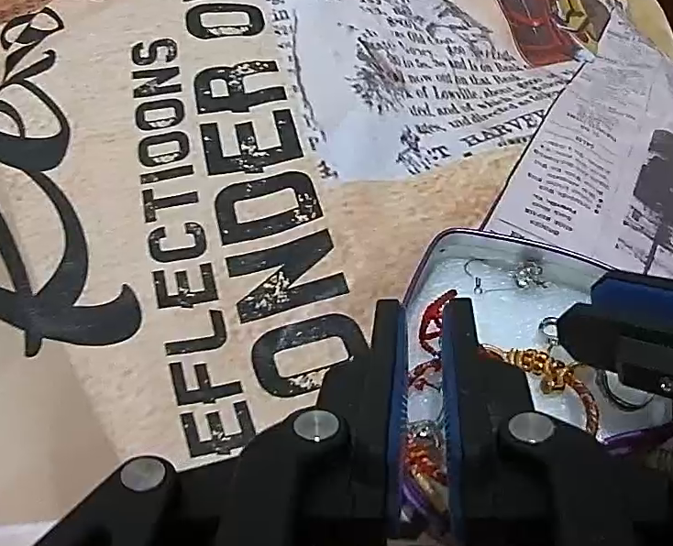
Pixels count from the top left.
the surface at x=374, y=212 depth beyond the surface at x=424, y=537 ... 62 mm
deeper object, the surface at x=79, y=479 vs the surface at x=297, y=140 ... The surface at x=297, y=140
measured depth of the surface at x=79, y=203 ... 215 mm
farthest of the surface at x=398, y=5 and the surface at x=149, y=453 ... The surface at x=398, y=5
the surface at x=79, y=203 distance from the surface at x=149, y=453 ... 105 mm
the surface at x=374, y=212 to the surface at x=424, y=537 straight line ... 123 mm
direct distance the surface at x=79, y=479–the surface at x=297, y=140 ... 162 mm
